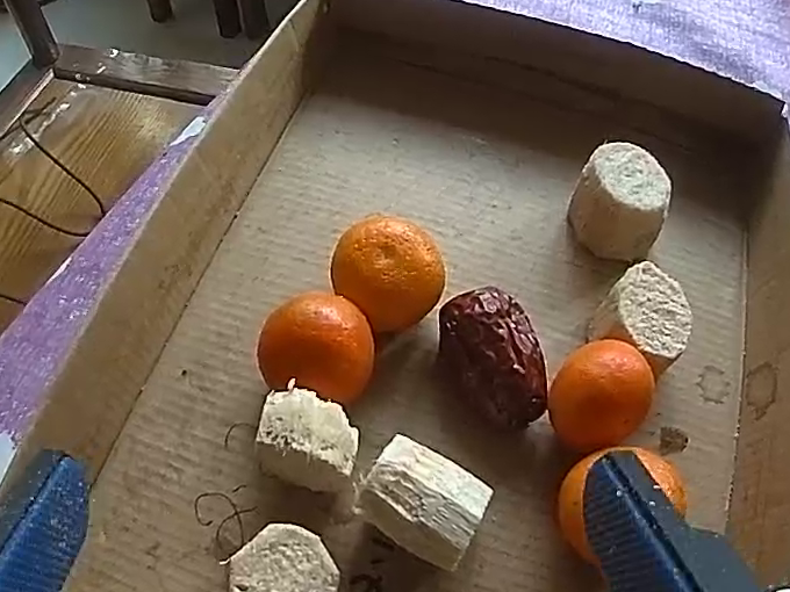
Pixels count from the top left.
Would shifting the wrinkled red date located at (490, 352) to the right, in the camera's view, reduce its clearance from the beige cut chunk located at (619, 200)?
Yes.
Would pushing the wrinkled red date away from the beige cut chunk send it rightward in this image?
No.
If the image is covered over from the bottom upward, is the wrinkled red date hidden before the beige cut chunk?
Yes.
